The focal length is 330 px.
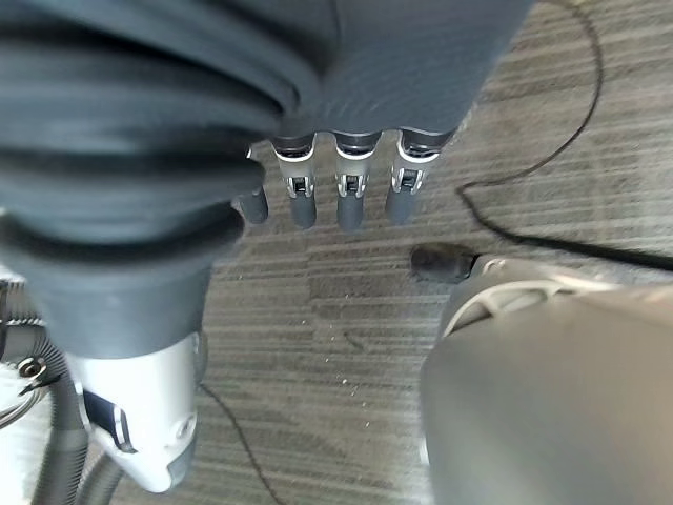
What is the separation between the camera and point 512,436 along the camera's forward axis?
0.14 meters

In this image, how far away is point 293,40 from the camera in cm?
5.4

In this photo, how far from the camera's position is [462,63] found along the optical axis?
7.5 centimetres

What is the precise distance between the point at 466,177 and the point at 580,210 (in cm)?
17.8

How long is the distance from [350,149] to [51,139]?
0.386 ft

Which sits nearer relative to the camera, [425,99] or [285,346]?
[425,99]

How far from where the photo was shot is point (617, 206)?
0.50 meters

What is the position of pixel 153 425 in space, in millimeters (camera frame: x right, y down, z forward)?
(-37, 34, 72)

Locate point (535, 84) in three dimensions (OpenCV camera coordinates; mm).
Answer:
(340, -293, 520)

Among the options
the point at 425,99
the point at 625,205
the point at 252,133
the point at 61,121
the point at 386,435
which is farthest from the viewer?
the point at 386,435

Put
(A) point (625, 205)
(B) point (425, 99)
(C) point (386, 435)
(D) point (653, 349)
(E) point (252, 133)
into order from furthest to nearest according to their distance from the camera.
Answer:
(C) point (386, 435)
(A) point (625, 205)
(D) point (653, 349)
(B) point (425, 99)
(E) point (252, 133)

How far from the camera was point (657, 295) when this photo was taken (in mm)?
162

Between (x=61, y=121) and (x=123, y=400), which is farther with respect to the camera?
(x=123, y=400)

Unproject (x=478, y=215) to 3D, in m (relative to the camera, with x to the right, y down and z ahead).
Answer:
(0.268, -0.092, 0.558)

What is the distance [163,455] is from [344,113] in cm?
9.4

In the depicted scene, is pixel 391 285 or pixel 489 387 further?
pixel 391 285

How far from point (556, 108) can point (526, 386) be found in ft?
1.79

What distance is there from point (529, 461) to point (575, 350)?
56mm

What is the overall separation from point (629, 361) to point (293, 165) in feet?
0.54

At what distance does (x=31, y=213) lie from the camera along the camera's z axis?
0.04 meters

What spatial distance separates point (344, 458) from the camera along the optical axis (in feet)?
2.17

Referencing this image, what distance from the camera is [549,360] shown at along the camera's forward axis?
0.16 metres

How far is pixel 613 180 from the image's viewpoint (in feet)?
1.64
